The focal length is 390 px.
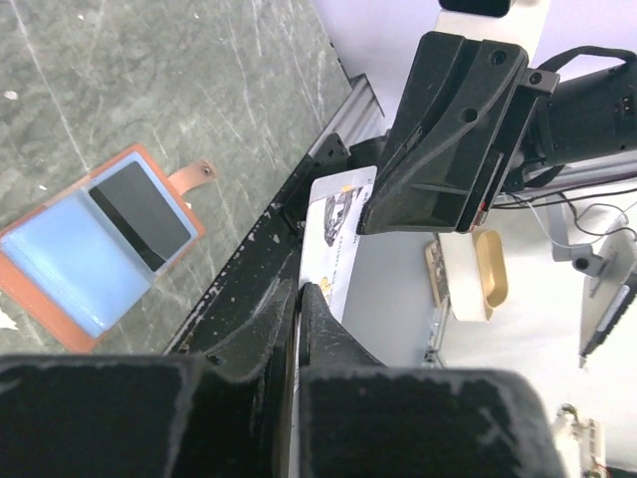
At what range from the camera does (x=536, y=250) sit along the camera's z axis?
1.05m

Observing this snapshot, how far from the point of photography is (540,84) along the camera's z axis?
200mm

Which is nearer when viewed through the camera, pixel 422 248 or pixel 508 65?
pixel 508 65

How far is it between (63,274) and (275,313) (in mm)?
245

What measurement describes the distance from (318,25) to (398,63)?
16.3cm

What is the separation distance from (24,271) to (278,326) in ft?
0.83

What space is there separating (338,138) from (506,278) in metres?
0.61

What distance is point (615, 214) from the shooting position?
776 mm

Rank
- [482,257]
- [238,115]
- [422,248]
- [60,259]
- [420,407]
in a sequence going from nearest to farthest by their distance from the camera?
[420,407] → [60,259] → [238,115] → [422,248] → [482,257]

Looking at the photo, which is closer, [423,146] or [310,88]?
[423,146]

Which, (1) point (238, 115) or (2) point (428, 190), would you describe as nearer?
(2) point (428, 190)

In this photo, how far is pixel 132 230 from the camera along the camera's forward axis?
329 millimetres

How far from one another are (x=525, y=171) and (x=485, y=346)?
140.7cm

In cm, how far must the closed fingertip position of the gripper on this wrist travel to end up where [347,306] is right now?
45.8

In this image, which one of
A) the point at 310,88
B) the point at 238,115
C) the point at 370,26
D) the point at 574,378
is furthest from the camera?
the point at 574,378

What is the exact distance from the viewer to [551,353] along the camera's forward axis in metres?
1.42

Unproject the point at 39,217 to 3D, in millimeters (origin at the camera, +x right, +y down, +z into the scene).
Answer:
(-196, -17, 271)

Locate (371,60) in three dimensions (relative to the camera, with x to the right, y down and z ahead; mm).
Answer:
(99, -331, 709)

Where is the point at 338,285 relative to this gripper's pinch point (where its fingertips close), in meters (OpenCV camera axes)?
(0.009, 0.002, 0.034)

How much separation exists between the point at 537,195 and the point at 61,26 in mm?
762

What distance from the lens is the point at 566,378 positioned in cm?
151.3

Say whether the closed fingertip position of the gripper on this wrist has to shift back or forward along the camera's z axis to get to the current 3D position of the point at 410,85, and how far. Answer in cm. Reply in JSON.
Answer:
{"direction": "forward", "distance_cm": 6.0}

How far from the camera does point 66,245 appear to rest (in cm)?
28.3

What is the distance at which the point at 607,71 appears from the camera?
247 millimetres

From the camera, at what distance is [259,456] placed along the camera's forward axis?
0.06 metres

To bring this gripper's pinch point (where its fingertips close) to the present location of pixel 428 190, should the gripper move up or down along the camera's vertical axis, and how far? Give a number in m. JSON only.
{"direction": "up", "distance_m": 0.046}

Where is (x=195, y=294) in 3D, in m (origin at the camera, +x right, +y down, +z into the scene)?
(-0.121, 0.052, 0.385)
